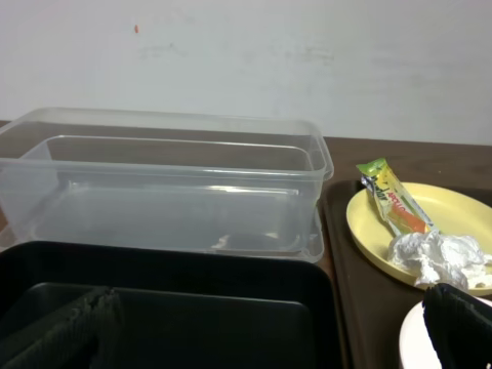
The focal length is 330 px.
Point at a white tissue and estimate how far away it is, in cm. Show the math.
Location: (449, 260)
Edge pixels: (389, 253), (487, 264)
Apparent size = √((487 - 389)² + (264 - 253)²) = 99 px
Real size ≈ 8.5 cm
Depth = focal length · real size / apparent size = 330 · 8.5 / 99 = 28.3 cm
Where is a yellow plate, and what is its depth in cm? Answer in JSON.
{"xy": [460, 215], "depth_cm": 40.1}
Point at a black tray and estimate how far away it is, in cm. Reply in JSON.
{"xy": [226, 312], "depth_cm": 28.0}
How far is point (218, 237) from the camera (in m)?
0.334
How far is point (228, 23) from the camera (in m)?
0.517
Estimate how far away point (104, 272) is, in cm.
29.0
